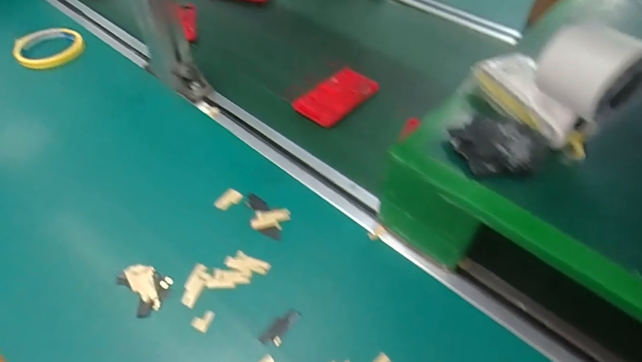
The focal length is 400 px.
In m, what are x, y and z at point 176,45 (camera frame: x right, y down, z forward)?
(-0.186, -0.174, 0.518)

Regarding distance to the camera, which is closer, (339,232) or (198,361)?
(198,361)

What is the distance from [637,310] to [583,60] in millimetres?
177

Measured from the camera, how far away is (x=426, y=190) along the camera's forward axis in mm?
340

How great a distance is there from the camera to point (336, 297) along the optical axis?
0.388m

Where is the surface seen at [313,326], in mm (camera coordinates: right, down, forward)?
(-7, 136, 376)

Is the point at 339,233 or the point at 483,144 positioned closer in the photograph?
the point at 483,144

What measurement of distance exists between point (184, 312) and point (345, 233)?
0.554ft

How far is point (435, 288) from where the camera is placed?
388 mm

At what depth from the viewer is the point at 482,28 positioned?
0.705m

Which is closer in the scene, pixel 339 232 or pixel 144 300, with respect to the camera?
pixel 144 300

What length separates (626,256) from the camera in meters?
0.285

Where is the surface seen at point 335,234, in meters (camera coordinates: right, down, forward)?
(0.015, 0.055, 0.413)

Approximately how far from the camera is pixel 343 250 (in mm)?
405

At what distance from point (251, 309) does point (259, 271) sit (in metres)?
0.036

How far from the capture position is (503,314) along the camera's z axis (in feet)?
1.207

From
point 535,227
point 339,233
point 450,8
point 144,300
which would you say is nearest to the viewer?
point 535,227

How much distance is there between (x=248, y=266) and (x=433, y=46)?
0.568 m

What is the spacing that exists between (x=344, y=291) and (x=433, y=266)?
90 millimetres

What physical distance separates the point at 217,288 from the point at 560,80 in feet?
1.108

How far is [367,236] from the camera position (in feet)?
1.353

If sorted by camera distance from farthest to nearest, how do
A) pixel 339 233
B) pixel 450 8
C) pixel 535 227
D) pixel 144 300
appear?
1. pixel 450 8
2. pixel 339 233
3. pixel 144 300
4. pixel 535 227

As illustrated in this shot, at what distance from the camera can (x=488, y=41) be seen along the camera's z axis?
688 millimetres
